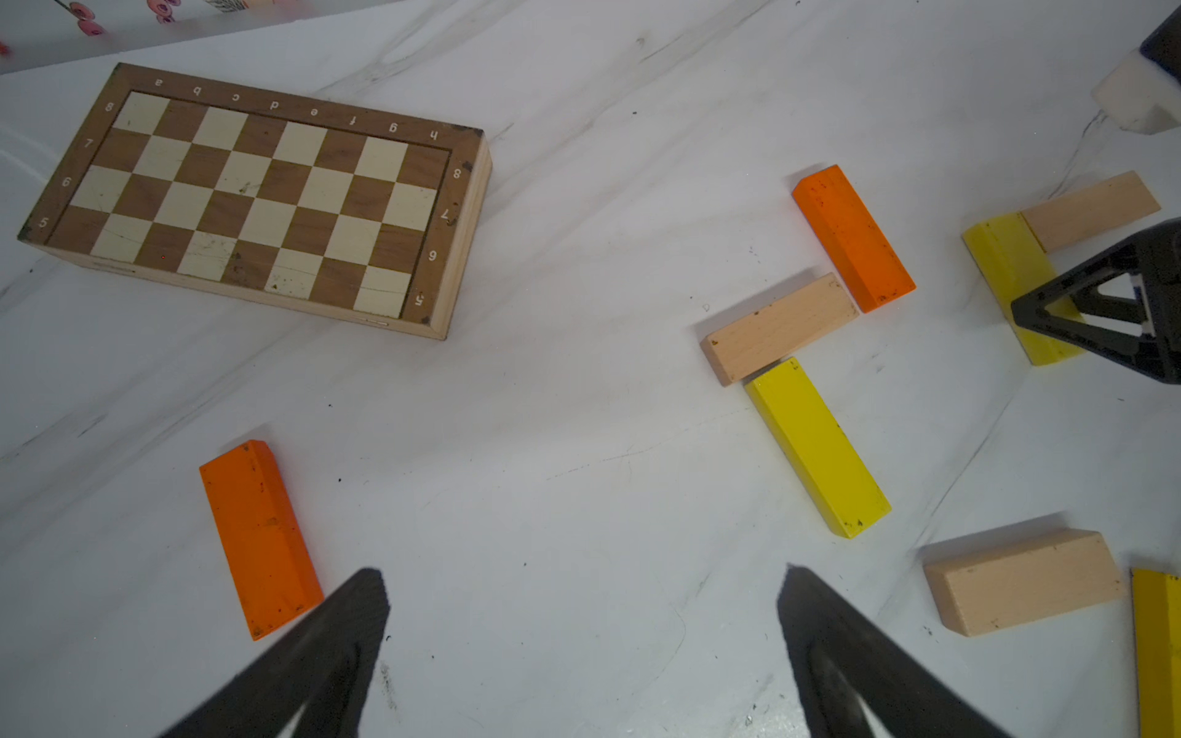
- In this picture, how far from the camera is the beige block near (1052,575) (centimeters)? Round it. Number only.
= 21
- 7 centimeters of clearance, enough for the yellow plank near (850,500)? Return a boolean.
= true
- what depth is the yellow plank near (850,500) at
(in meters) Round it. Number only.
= 0.22
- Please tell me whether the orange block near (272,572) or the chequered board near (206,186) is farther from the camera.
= chequered board
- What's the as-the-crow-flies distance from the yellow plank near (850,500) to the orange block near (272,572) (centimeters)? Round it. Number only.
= 30
